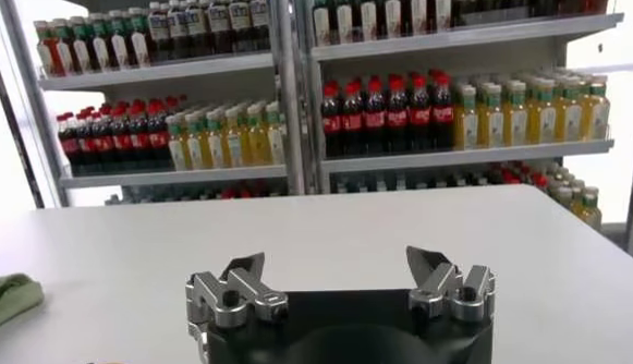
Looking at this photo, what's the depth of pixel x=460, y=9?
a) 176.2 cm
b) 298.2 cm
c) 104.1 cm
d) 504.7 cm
c)
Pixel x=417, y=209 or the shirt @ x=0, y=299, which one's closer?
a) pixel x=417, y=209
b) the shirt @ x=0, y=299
b)
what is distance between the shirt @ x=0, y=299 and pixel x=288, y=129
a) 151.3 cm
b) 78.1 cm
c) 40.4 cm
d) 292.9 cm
b)
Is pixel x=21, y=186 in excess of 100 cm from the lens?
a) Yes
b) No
a)
